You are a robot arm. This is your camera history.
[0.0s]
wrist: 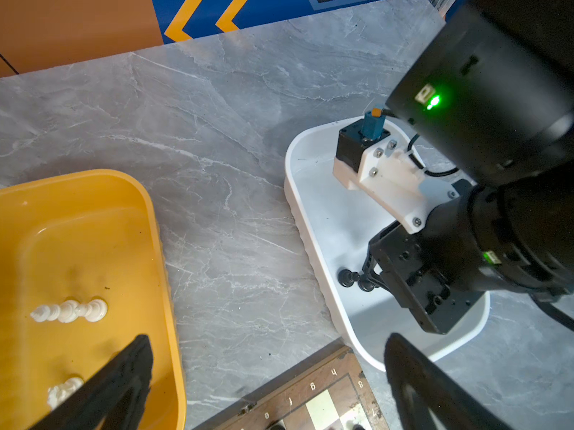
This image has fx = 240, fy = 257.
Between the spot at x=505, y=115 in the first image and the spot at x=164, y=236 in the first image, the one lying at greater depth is the spot at x=164, y=236 in the first image.
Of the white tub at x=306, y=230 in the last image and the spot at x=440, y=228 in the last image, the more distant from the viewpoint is the white tub at x=306, y=230 in the last image.
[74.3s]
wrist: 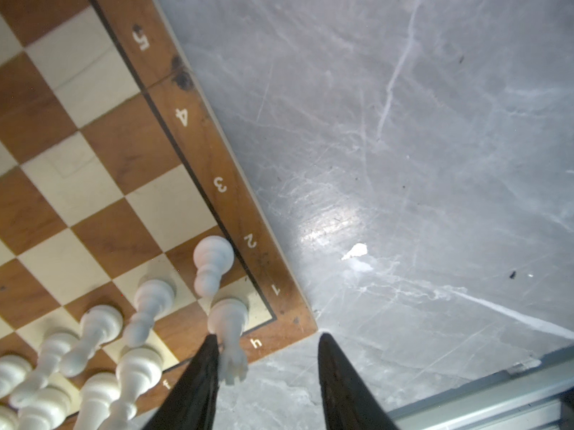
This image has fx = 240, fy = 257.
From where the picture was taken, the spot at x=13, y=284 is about nine centimetres away.
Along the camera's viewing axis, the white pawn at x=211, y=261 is nine centimetres out.
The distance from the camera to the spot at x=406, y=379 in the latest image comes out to sixteen centimetres.
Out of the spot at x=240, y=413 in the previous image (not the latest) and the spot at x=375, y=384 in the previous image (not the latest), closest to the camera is the spot at x=240, y=413 in the previous image (not the latest).
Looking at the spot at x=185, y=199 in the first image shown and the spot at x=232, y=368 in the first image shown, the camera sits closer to the spot at x=232, y=368 in the first image shown.
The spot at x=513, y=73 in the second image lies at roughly eleven centimetres from the camera.
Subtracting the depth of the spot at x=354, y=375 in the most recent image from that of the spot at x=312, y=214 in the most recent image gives four centimetres.
